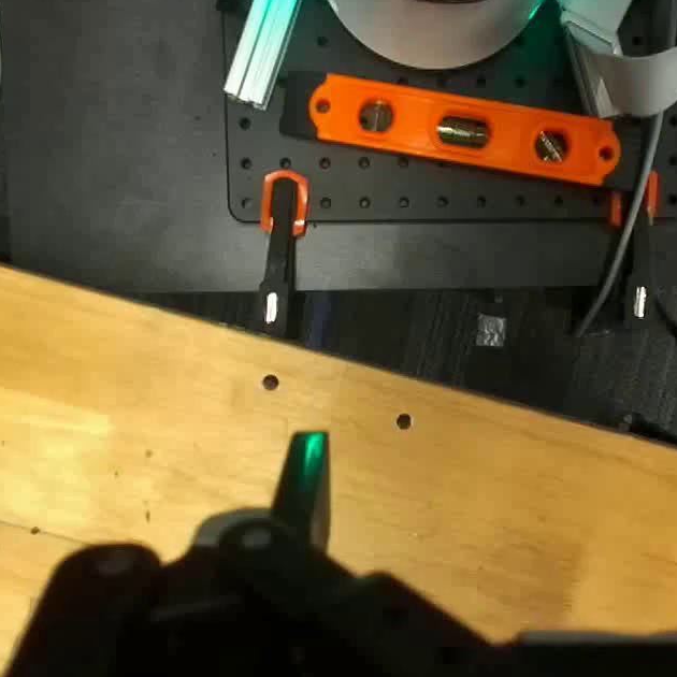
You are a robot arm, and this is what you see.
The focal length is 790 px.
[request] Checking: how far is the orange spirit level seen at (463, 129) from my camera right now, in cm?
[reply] 50.0
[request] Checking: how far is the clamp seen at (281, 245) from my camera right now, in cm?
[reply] 50.1
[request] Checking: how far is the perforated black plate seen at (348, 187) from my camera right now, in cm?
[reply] 52.0
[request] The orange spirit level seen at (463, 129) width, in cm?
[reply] 4.1
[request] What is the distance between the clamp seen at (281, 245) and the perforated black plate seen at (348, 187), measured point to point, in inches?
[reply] 2.4
